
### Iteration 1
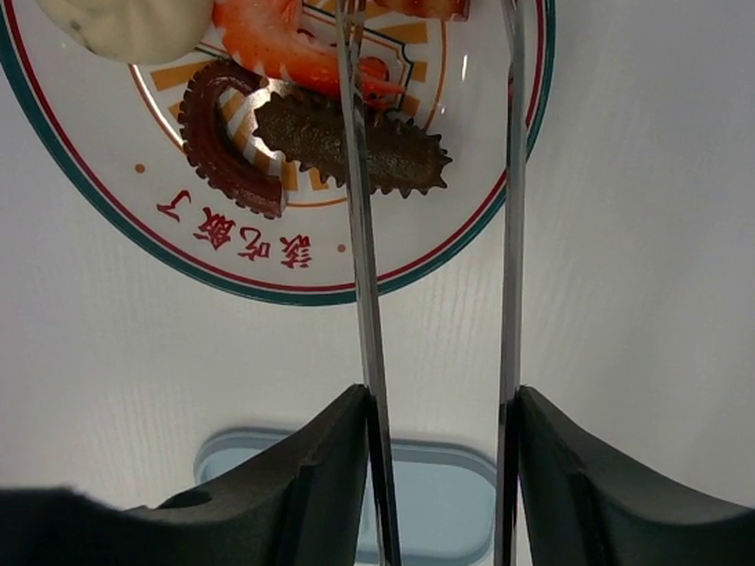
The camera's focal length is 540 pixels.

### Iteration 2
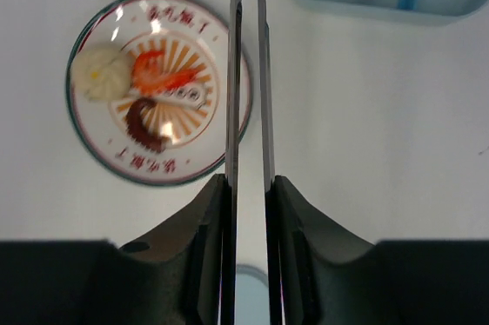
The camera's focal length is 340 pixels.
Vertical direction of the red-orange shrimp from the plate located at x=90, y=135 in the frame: up
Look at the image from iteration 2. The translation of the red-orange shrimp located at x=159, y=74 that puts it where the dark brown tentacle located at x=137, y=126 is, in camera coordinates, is 26 millimeters left, 55 millimeters down and 10 millimeters forward.
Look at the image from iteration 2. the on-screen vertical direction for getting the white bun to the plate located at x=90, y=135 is down
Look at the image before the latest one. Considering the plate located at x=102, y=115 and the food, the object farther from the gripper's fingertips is the plate.
